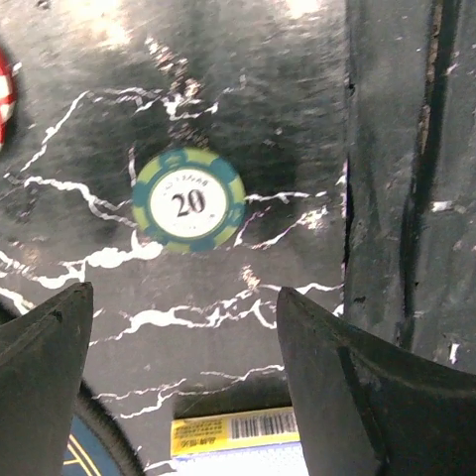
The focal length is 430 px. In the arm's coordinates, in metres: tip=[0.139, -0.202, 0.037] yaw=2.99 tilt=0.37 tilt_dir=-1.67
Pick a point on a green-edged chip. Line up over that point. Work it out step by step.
Green-edged chip: pixel (189, 187)
Spot straight below the gripper: (184, 261)
Offset right in the image ≈ 0.003 m
Offset up in the image ≈ 0.035 m
Image right, in the arm's axes = (cos(yaw), sin(yaw)) = (cos(2.99), sin(2.99)) = (-0.989, 0.151)
Image up, in the arm's axes = (-sin(yaw), cos(yaw)) = (-0.151, -0.989)
Move = offset right × image right + offset up × image up = 0.003 × (-0.989, 0.151) + 0.035 × (-0.151, -0.989) = (-0.008, -0.034) m
Target = tip + move = (0.139, -0.202) + (-0.008, -0.034) = (0.131, -0.236) m
Length of the move = √((-0.008)² + (-0.034)²) = 0.035 m
Lined up already (within 0.02 m)? 0.035 ≥ 0.02, so no
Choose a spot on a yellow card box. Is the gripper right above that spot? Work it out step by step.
Yellow card box: pixel (266, 426)
Spot straight below the gripper: (184, 261)
Offset right in the image ≈ 0.039 m
Offset up in the image ≈ -0.082 m
Image right, in the arm's axes = (cos(yaw), sin(yaw)) = (cos(2.99), sin(2.99)) = (-0.989, 0.151)
Image up, in the arm's axes = (-sin(yaw), cos(yaw)) = (-0.151, -0.989)
Move = offset right × image right + offset up × image up = 0.039 × (-0.989, 0.151) + (-0.082) × (-0.151, -0.989) = (-0.026, 0.087) m
Target = tip + move = (0.139, -0.202) + (-0.026, 0.087) = (0.113, -0.115) m
Length of the move = √((-0.026)² + 0.087²) = 0.091 m
Lined up (within 0.02 m)? 0.091 ≥ 0.02, so no
